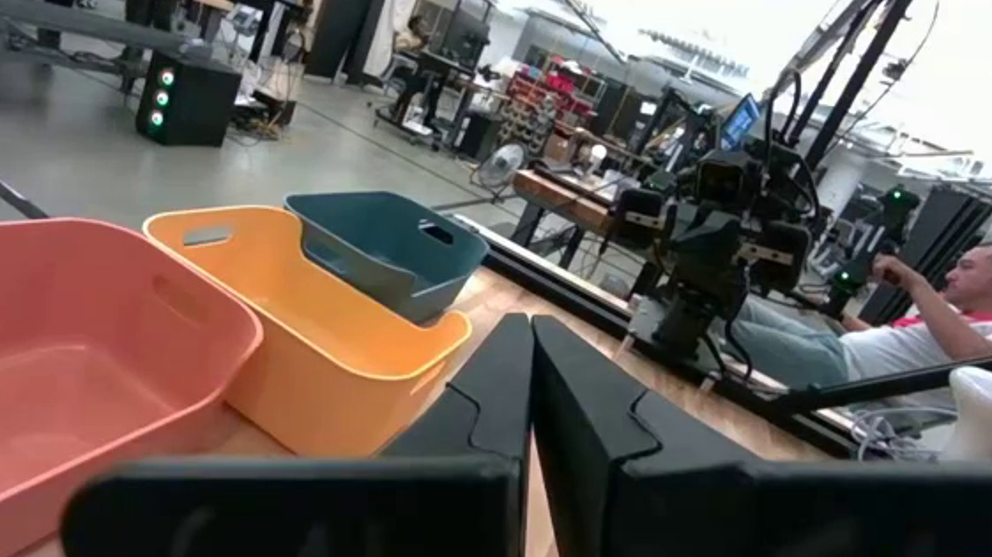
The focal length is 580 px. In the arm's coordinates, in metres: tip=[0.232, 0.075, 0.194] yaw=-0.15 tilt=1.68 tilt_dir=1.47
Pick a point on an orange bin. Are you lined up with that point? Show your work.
Orange bin: at (336, 381)
Going straight down, the gripper lands: below the picture
Offset right in the picture ≈ -0.045 m
Offset up in the picture ≈ 0.176 m
Picture right, in the arm's axes = (cos(yaw), sin(yaw)) = (cos(-0.15), sin(-0.15)) = (0.989, -0.149)
Picture up, in the arm's axes = (-sin(yaw), cos(yaw)) = (0.149, 0.989)
Move = offset right × picture right + offset up × picture up = -0.045 × (0.989, -0.149) + 0.176 × (0.149, 0.989) = (-0.018, 0.181) m
Goal = tip + move = (0.232, 0.075) + (-0.018, 0.181) = (0.214, 0.256) m
Distance to move = √((-0.018)² + 0.181²) = 0.182 m
Lined up (within 0.02 m)? 0.182 ≥ 0.02, so no
